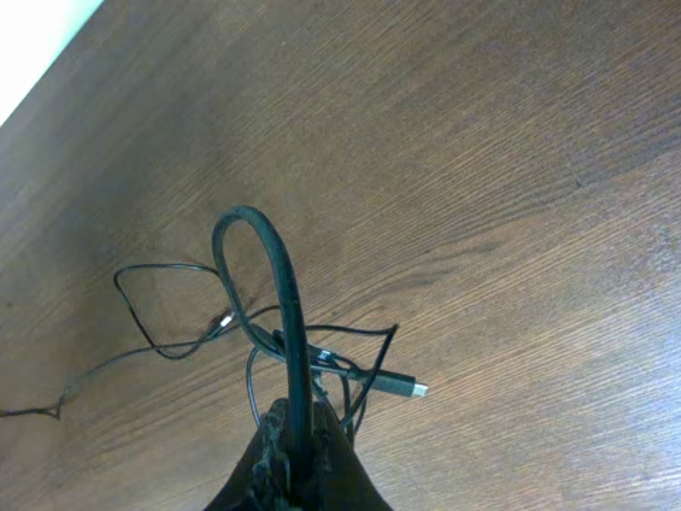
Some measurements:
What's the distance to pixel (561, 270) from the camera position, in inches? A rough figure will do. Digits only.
13
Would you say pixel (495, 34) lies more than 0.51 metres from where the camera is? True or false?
false
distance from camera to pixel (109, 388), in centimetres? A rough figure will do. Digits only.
49
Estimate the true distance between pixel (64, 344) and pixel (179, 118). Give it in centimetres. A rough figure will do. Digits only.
30
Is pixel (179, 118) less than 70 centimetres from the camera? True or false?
true
